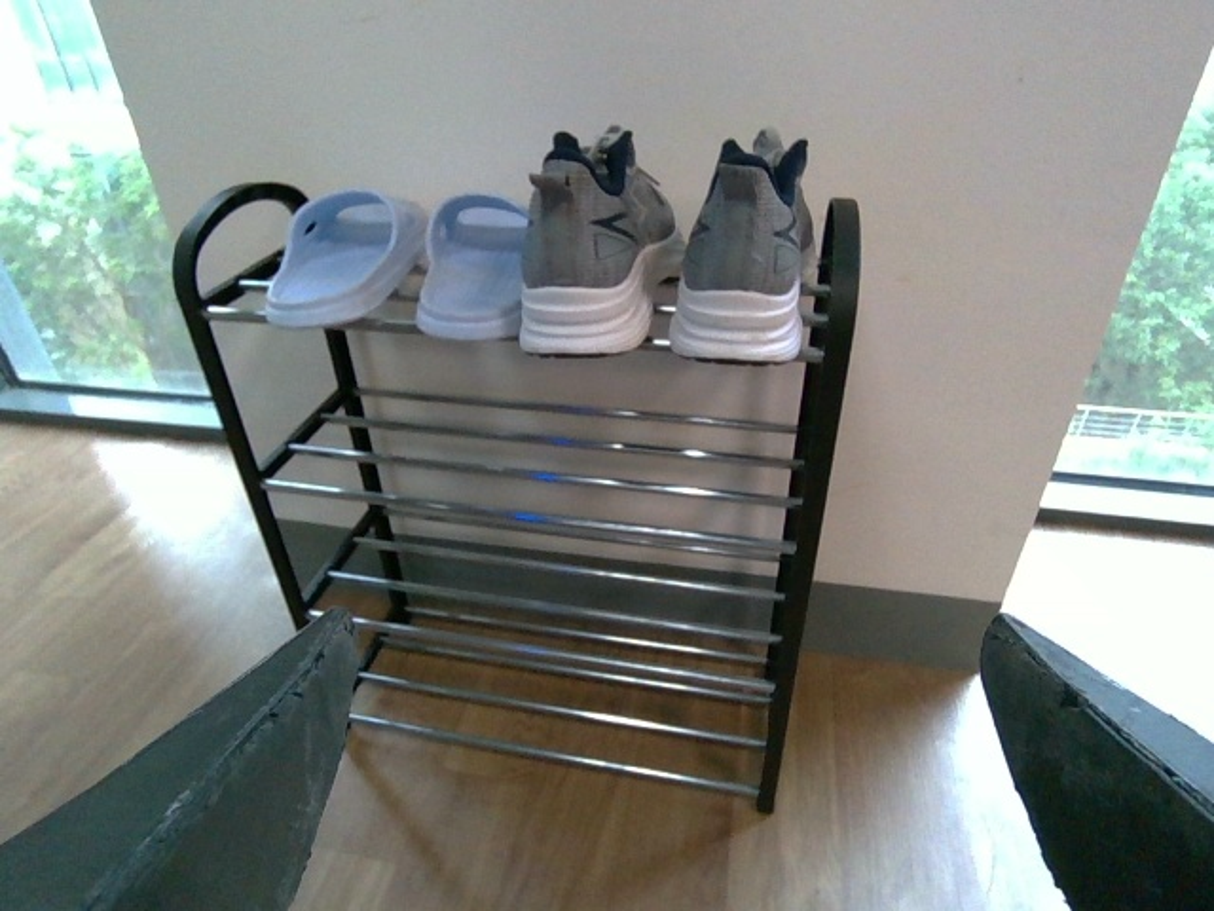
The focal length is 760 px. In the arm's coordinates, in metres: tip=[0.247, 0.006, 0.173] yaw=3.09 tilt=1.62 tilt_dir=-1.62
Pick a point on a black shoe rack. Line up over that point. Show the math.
Black shoe rack: at (820, 473)
Spot straight below the gripper: below the image
Error right in the image: about 0.130 m
Error up in the image: about 0.380 m
Image right, in the arm's axes = (cos(yaw), sin(yaw)) = (cos(3.09), sin(3.09)) = (-0.999, 0.052)
Image up, in the arm's axes = (-sin(yaw), cos(yaw)) = (-0.052, -0.999)
Move = error right * image right + error up * image up = 0.130 * (-0.999, 0.052) + 0.380 * (-0.052, -0.999) = (-0.150, -0.373) m
Target = tip + move = (0.247, 0.006) + (-0.150, -0.373) = (0.097, -0.367) m
Length of the move = sqrt((-0.150)^2 + (-0.373)^2) = 0.402 m
Lined up before the move (within 0.02 m)? 0.402 >= 0.02, so no
